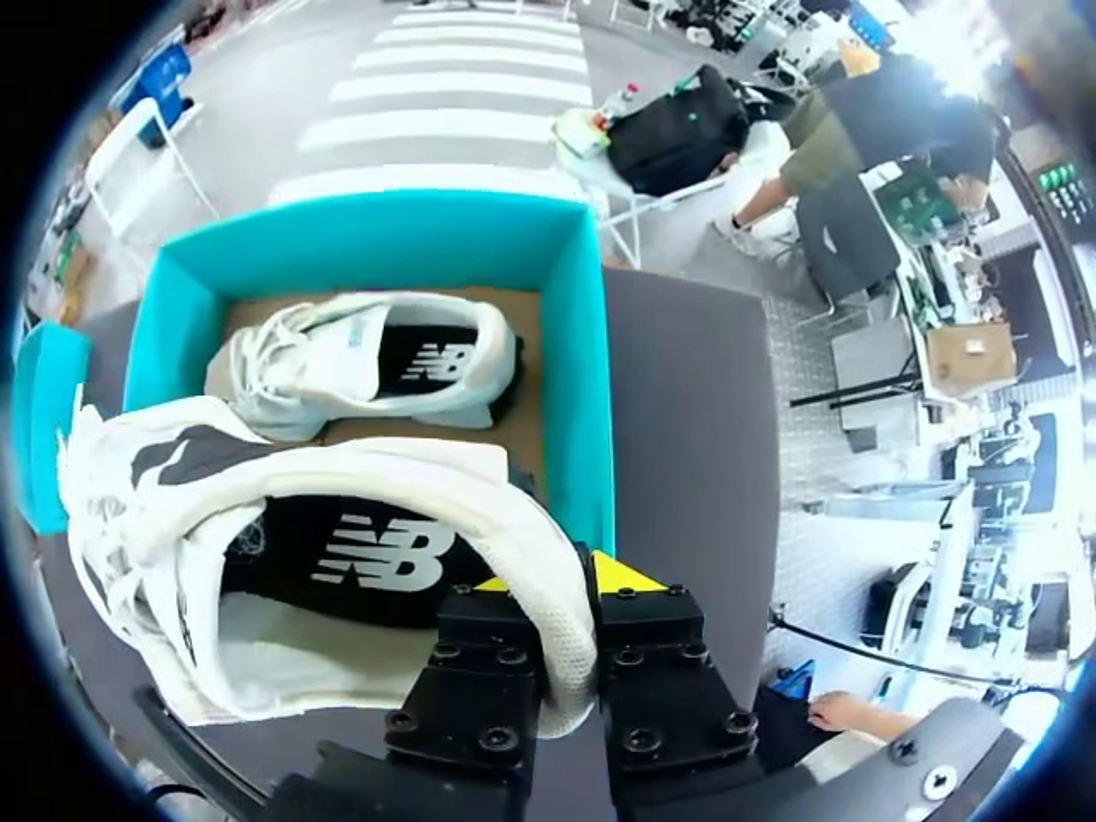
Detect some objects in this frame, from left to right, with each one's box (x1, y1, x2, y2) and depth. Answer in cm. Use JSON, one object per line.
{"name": "blue plastic bin", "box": [125, 190, 615, 555], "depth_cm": 23.1}
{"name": "white chair", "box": [557, 122, 789, 269], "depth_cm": 57.3}
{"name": "black backpack", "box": [608, 65, 748, 195], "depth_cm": 66.8}
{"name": "black chair", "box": [796, 175, 901, 322], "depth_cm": 85.6}

